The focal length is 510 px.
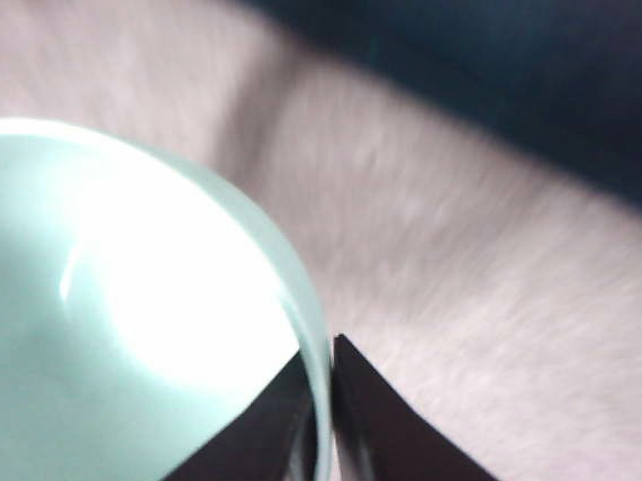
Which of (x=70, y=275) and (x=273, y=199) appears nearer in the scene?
(x=70, y=275)

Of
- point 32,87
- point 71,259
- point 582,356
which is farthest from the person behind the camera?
point 32,87

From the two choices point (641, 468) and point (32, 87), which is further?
point (32, 87)

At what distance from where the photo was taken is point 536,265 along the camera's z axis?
0.604 ft

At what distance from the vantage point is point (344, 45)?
0.180 m

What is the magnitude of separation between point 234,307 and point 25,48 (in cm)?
15.0

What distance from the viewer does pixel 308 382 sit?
9.8cm

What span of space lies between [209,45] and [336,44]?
0.051 meters

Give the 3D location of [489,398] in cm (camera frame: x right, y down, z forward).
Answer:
(6.6, 6.1, 19.8)

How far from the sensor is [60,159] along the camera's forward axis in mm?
127

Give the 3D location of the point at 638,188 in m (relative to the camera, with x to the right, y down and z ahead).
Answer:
(0.105, -0.017, 0.167)

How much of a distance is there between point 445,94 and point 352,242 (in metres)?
0.064

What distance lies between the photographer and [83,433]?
0.502 ft

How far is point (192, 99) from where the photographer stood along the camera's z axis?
200mm

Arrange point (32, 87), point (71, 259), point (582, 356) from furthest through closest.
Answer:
point (32, 87) > point (582, 356) > point (71, 259)

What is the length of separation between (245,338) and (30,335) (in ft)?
0.209

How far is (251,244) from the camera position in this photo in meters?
0.092

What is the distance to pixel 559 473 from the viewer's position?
0.199m

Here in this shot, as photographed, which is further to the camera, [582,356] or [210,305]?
[582,356]

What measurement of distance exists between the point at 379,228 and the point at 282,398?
0.112 meters

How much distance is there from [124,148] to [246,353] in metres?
0.081

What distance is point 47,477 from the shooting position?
0.142 meters

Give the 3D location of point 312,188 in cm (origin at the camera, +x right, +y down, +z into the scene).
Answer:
(-0.3, -2.0, 19.7)
